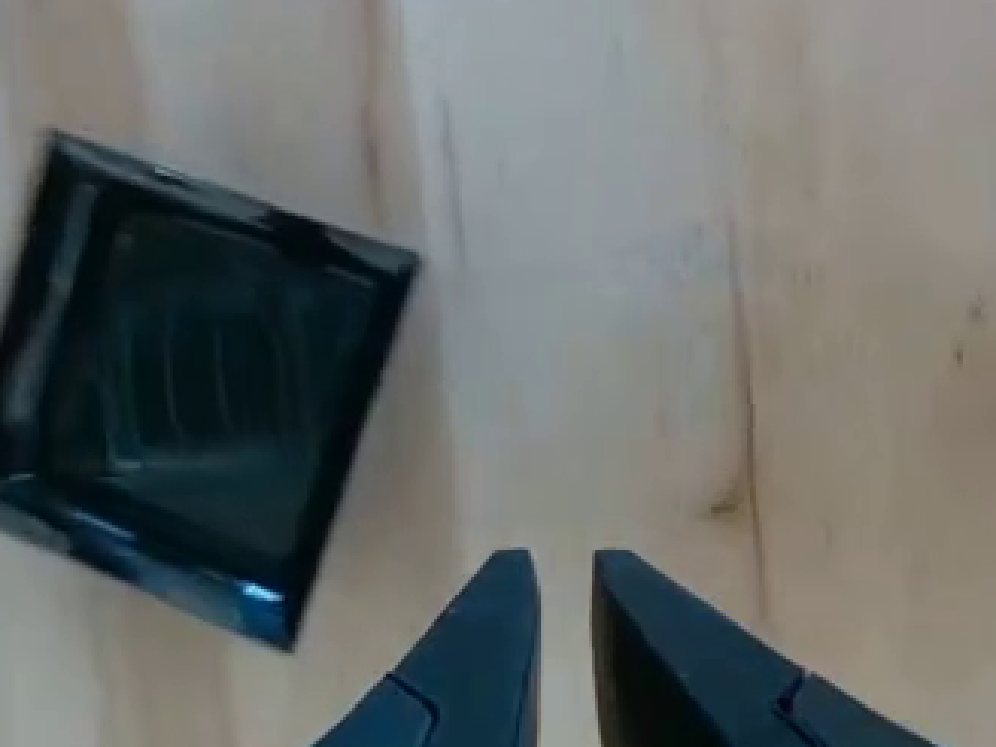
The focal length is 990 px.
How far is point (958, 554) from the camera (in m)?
0.14
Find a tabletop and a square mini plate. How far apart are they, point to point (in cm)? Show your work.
Tabletop: at (982, 256), depth ≈ 13.6 cm
Square mini plate: at (183, 390), depth ≈ 16.1 cm
Difference across the image ≈ 11.9 cm
Depth difference = 16.1 - 13.6 = 2.5 cm
Total distance = √(difference across the image² + depth difference²) = √(11.9² + 2.5²) = 12.2 cm
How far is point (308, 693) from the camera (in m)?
0.16
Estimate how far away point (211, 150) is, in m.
0.16
